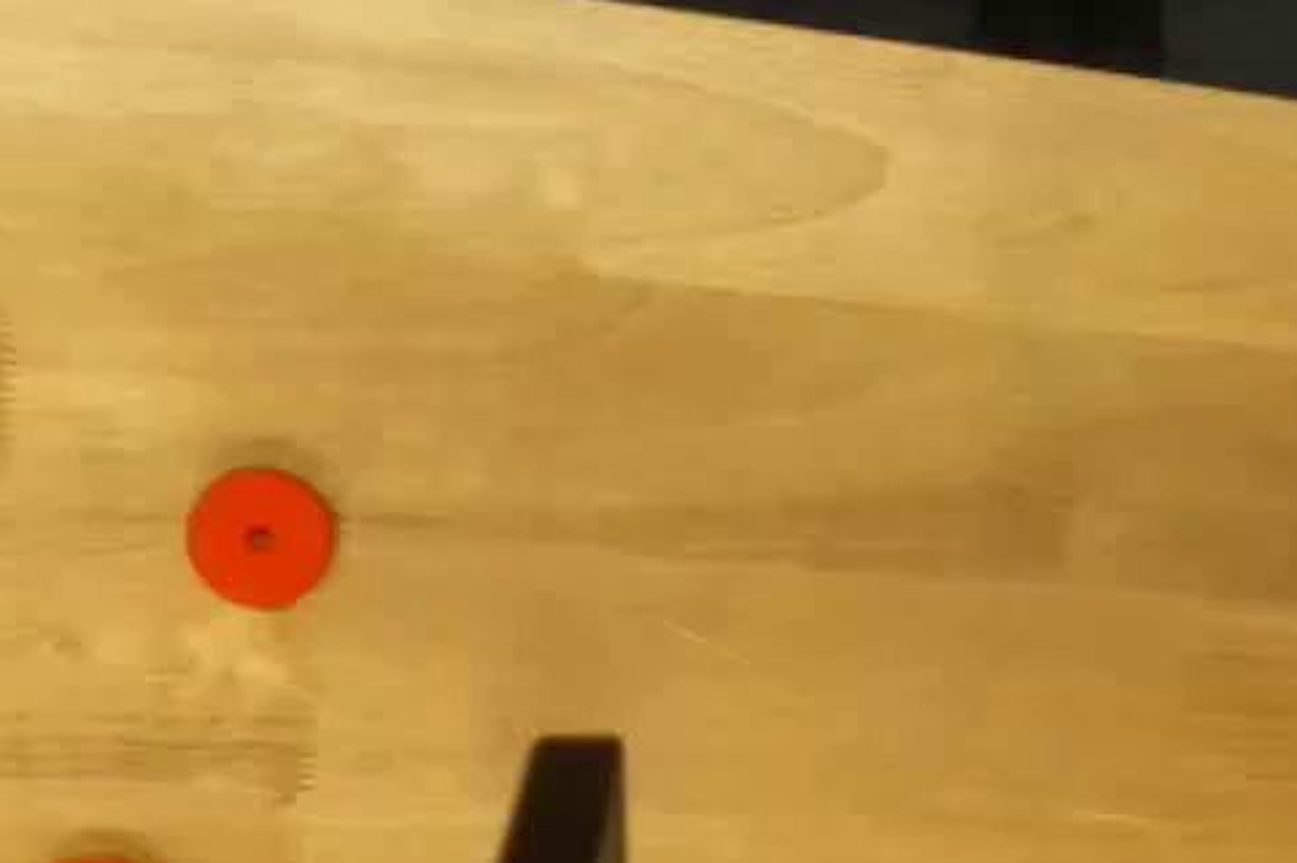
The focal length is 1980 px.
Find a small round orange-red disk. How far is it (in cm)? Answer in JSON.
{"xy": [262, 527], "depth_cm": 51.7}
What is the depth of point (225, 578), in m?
0.516
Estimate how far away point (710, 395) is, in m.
0.545
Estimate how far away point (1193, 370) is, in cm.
57.7
